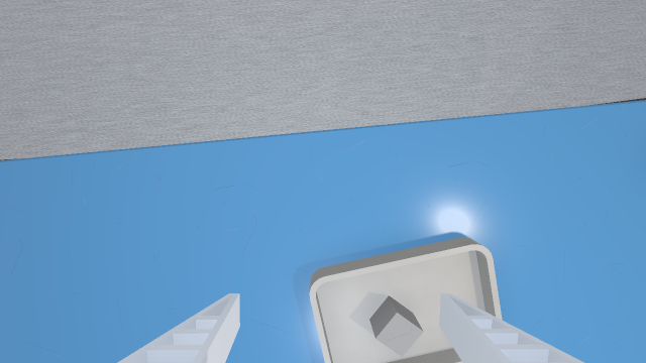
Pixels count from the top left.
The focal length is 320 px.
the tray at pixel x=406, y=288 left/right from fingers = Right 0.100 metres
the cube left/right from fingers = Right 0.078 metres
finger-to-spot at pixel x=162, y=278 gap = 0.330 metres
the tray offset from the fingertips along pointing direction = 0.249 metres
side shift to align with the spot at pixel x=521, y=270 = Right 0.242 metres
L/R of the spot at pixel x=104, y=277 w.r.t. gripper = Left
